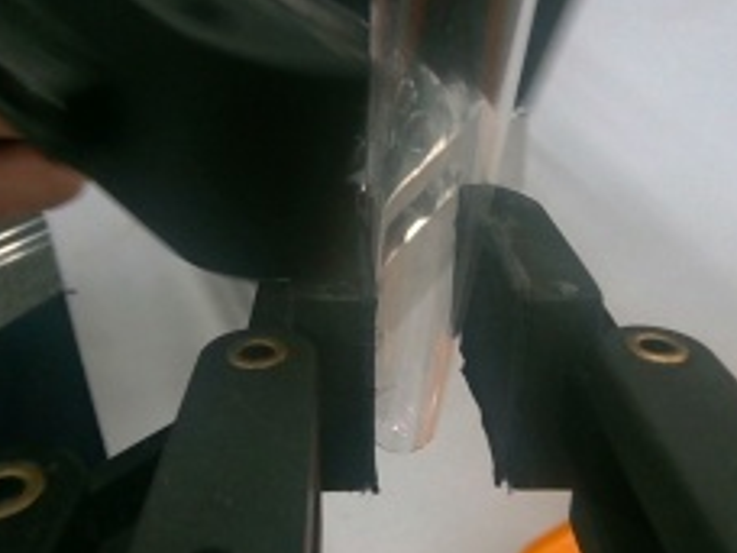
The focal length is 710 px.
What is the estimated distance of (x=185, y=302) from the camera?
0.30m

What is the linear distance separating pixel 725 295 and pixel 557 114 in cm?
12.2

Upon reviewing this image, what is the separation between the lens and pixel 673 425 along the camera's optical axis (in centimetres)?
6.1

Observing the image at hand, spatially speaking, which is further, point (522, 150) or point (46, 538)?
point (522, 150)

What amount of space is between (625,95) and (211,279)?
218 mm

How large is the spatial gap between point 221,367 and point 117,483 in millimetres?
14

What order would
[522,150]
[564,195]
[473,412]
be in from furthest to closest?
[522,150] > [564,195] > [473,412]

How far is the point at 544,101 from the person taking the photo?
349 millimetres

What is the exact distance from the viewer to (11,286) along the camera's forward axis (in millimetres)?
1220

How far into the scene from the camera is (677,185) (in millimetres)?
305

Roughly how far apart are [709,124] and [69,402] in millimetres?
328

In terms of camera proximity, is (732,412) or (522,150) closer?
(732,412)

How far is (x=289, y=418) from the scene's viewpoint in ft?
0.21

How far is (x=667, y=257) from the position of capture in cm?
28.3

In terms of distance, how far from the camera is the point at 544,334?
0.08 metres

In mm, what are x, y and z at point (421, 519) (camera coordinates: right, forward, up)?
(18, 235, -80)

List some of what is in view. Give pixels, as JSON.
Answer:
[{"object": "clear glass test tube", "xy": [457, 59]}]

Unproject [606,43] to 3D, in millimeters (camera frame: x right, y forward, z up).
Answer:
(126, 369, 124)
